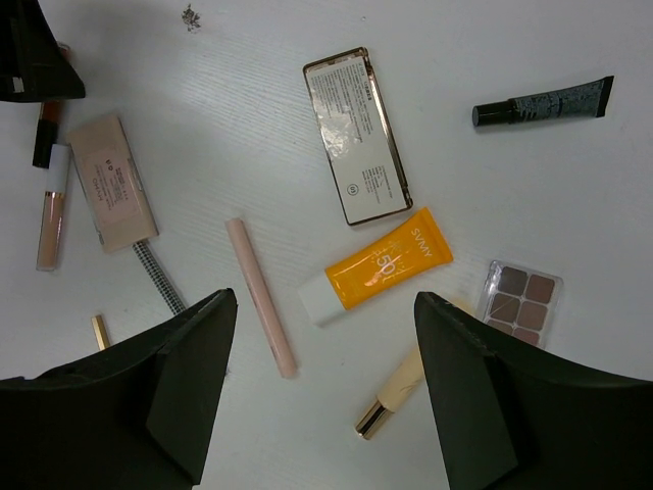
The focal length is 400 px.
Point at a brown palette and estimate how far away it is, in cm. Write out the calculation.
Pixel: (520, 295)
Edges: (483, 292), (552, 313)
Apparent span = sqrt((552 - 483)^2 + (313 - 292)^2) = 72 px
Real span ≈ 5.1 cm
Distance from the camera = focal length * real span / apparent span = 400 * 5.1 / 72 = 28.3 cm
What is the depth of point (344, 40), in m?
0.311
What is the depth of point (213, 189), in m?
0.320
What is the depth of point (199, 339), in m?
0.110
